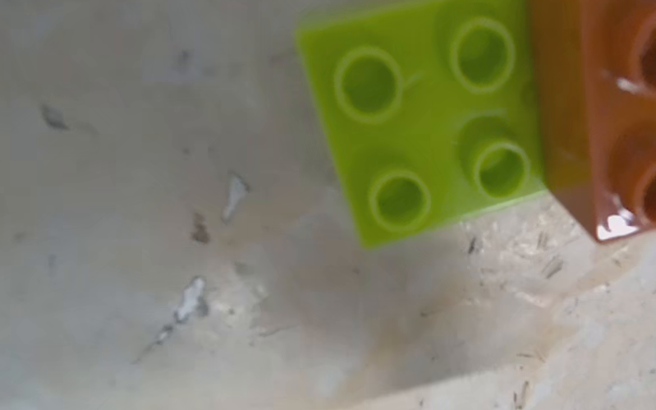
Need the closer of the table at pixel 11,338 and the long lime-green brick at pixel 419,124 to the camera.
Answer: the long lime-green brick
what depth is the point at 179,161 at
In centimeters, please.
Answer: 10.0 cm
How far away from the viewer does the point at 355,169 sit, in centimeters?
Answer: 8.3 cm
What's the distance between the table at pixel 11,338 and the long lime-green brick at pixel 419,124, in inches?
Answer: 3.2 in
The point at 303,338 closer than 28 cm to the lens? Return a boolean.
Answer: true
